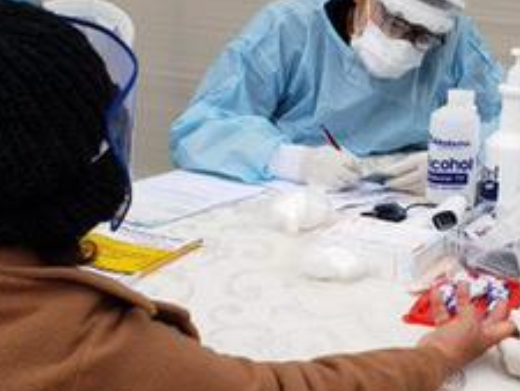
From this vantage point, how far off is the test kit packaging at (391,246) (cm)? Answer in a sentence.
Along the camera's viewing axis, the test kit packaging at (391,246) is 153.1cm out.

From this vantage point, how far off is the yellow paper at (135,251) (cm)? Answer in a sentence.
Along the camera's viewing axis, the yellow paper at (135,251) is 147.3cm out.

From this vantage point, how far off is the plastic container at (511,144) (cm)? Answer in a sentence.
Along the camera's viewing axis, the plastic container at (511,144) is 158.3cm out.

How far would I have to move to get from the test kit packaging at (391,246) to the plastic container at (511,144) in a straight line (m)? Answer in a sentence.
Measured point to point, the test kit packaging at (391,246) and the plastic container at (511,144) are 0.224m apart.

